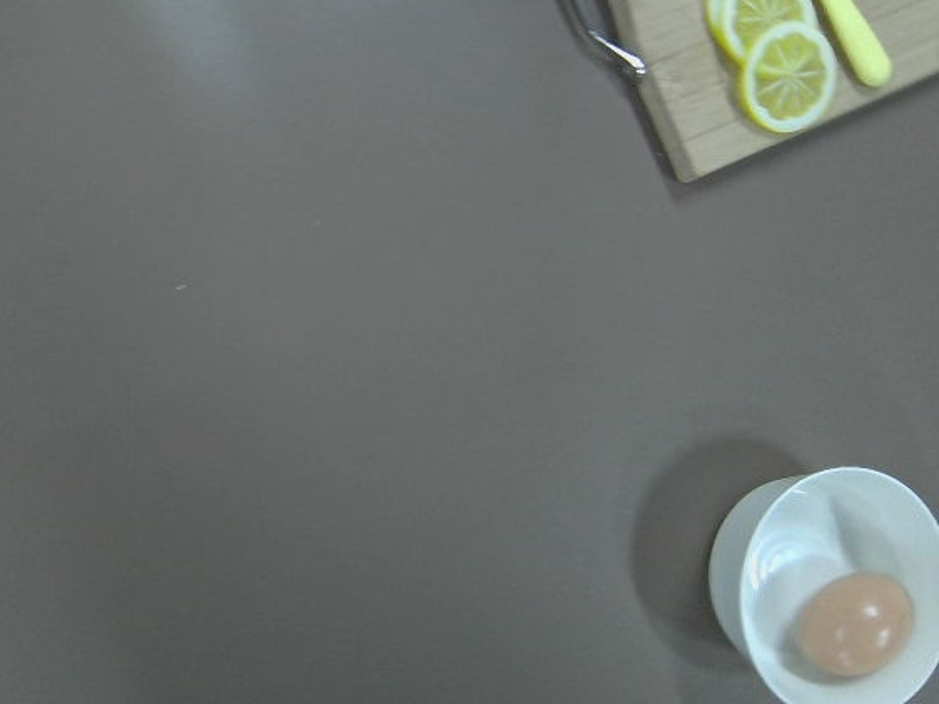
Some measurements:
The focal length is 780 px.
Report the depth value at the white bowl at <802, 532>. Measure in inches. Close to 16.4 in.
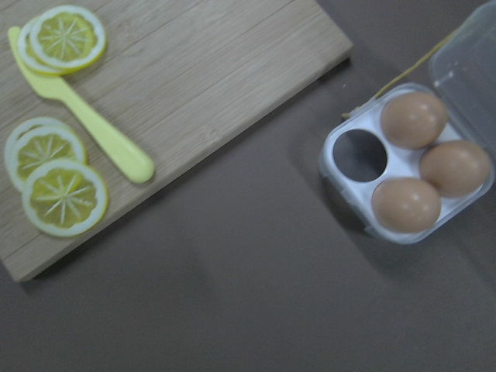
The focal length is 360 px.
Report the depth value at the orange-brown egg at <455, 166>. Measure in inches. Close to 9.7 in.
